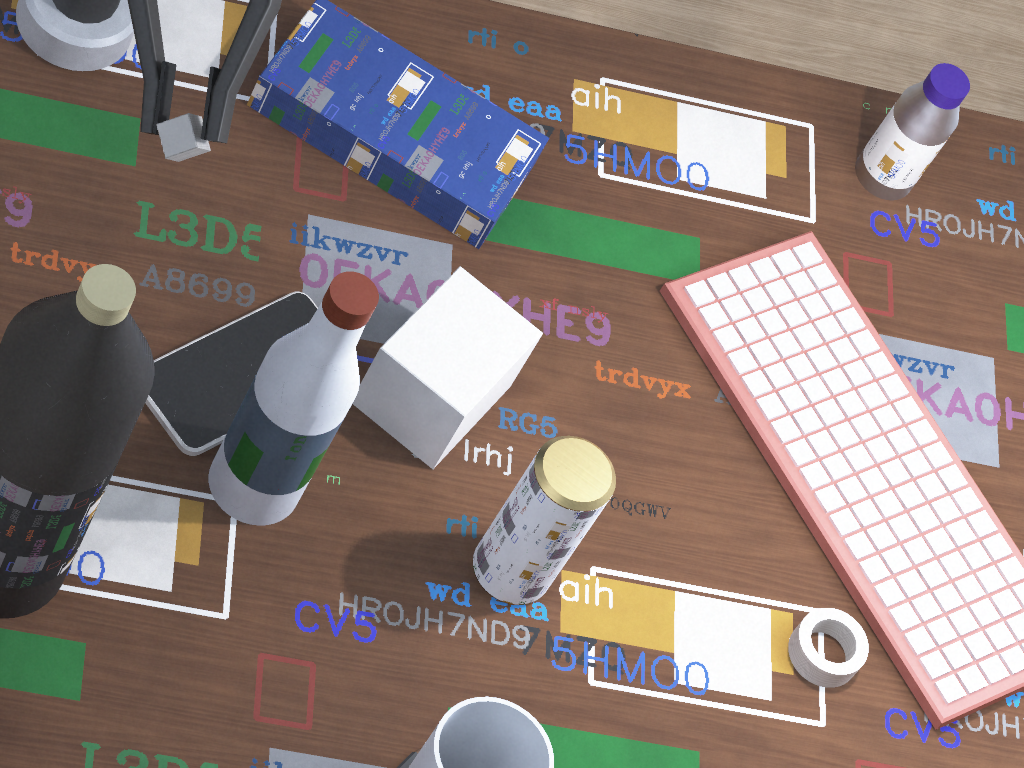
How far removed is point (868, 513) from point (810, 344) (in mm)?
132

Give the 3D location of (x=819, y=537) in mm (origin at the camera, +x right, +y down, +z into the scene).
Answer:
(205, 102, 2441)

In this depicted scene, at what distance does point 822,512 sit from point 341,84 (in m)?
0.433

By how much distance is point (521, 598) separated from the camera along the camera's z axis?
7.659 feet

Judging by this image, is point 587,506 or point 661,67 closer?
point 587,506

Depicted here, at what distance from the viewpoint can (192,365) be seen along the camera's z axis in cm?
235.3

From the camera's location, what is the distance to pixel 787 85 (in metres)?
2.647

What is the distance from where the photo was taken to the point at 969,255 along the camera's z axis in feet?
8.590

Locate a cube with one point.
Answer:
(182, 137)

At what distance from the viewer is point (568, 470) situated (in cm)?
224.8

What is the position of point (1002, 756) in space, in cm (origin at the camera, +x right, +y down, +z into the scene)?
(32.2, 24.4, 240.5)

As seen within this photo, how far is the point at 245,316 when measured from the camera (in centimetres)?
238.6

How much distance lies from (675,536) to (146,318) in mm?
375

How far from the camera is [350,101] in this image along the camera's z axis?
2.468 m

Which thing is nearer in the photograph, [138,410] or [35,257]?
[138,410]

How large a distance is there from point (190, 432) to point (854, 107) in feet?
1.987

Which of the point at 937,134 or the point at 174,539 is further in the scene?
the point at 937,134

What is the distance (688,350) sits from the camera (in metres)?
2.495
